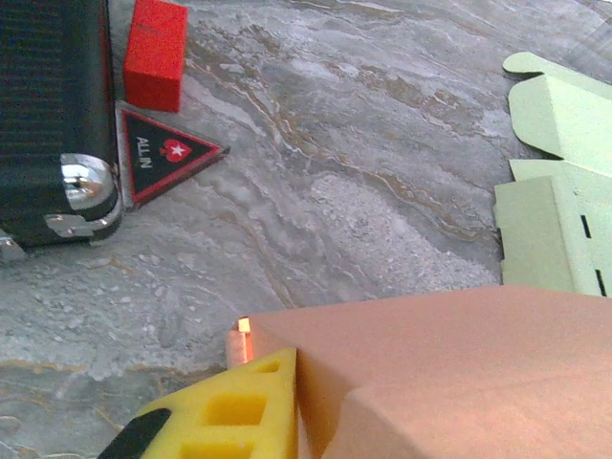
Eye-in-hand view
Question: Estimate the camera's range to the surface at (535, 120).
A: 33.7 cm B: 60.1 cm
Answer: A: 33.7 cm

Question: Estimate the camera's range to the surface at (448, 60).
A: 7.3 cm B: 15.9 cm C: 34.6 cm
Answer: C: 34.6 cm

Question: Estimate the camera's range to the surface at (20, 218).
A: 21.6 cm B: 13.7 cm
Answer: B: 13.7 cm

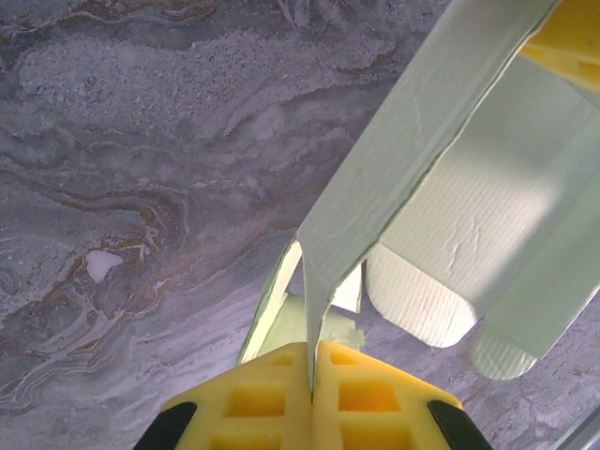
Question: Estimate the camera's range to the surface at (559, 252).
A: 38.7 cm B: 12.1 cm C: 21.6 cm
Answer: C: 21.6 cm

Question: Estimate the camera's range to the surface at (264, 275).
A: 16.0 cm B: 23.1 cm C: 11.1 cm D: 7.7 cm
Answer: B: 23.1 cm

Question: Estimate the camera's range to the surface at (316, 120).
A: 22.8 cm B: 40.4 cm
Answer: A: 22.8 cm

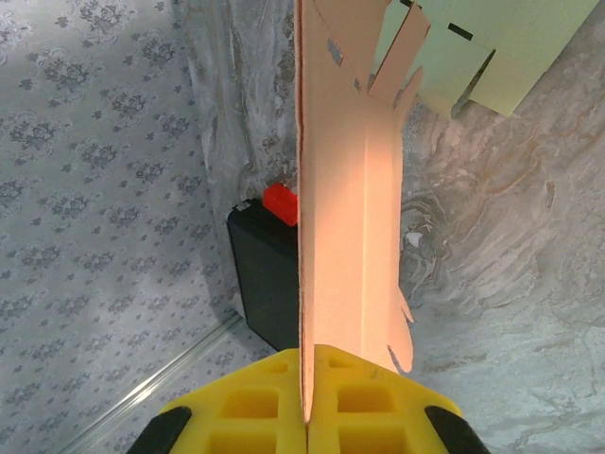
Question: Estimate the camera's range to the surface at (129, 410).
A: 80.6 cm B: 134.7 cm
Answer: A: 80.6 cm

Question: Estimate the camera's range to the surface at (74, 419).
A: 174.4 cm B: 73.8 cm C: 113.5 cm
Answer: B: 73.8 cm

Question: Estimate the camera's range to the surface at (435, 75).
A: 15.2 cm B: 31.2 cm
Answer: B: 31.2 cm

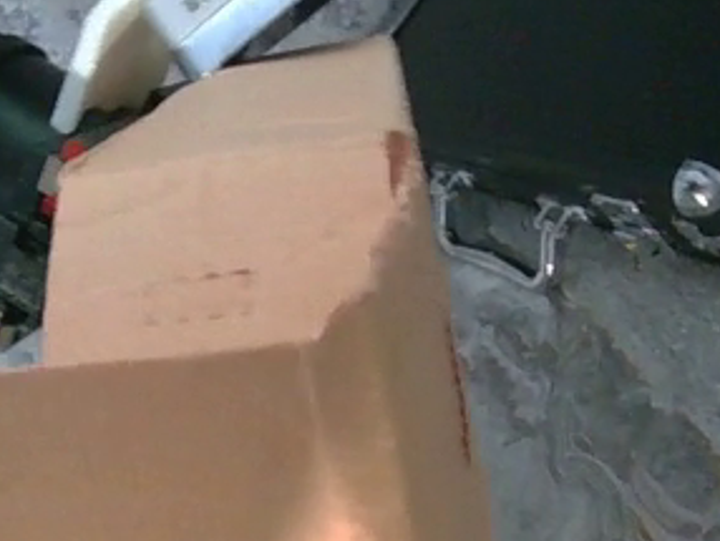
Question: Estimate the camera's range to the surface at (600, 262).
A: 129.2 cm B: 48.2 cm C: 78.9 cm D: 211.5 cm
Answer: B: 48.2 cm

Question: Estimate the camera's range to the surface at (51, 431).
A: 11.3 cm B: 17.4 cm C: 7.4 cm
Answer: C: 7.4 cm

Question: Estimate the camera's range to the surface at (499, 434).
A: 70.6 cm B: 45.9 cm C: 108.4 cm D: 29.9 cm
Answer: B: 45.9 cm

